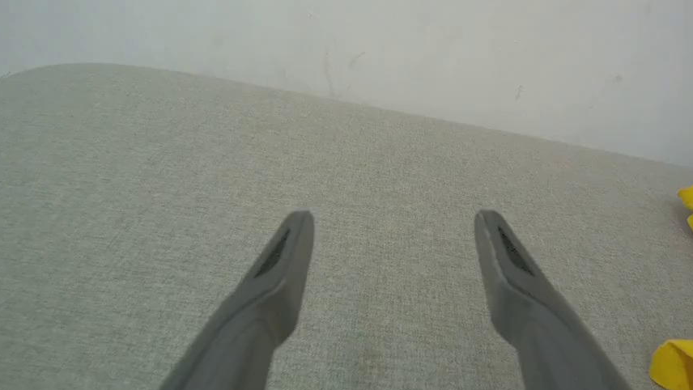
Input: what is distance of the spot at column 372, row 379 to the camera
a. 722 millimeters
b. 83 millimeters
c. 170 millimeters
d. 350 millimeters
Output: c
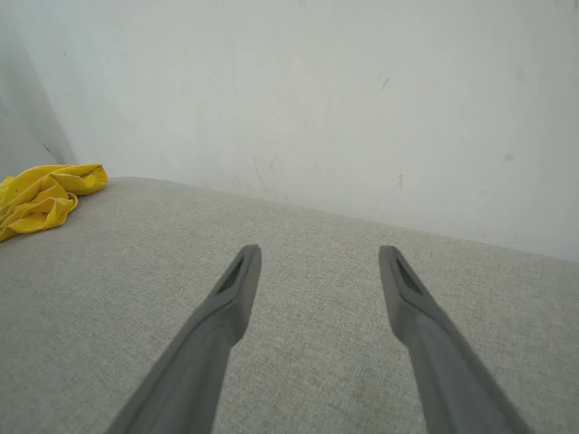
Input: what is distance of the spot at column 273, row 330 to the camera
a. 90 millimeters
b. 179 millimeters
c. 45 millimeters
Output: b
